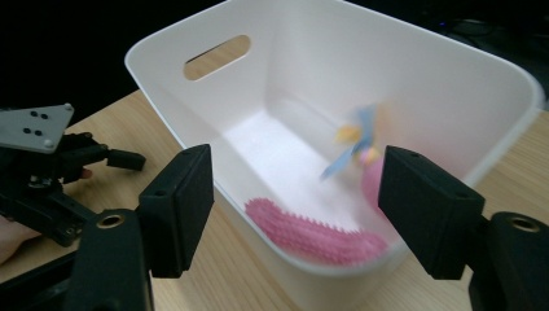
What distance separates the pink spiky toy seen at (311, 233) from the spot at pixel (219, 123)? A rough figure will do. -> roughly 175 mm
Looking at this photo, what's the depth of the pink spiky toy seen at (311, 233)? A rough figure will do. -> roughly 250 mm
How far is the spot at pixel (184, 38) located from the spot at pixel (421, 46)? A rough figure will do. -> roughly 203 mm
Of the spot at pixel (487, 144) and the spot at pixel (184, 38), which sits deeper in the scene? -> the spot at pixel (184, 38)
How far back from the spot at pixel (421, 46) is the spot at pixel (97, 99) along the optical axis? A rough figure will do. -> roughly 539 mm
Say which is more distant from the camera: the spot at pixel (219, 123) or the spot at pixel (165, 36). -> the spot at pixel (219, 123)
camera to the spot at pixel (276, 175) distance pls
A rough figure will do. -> roughly 312 mm
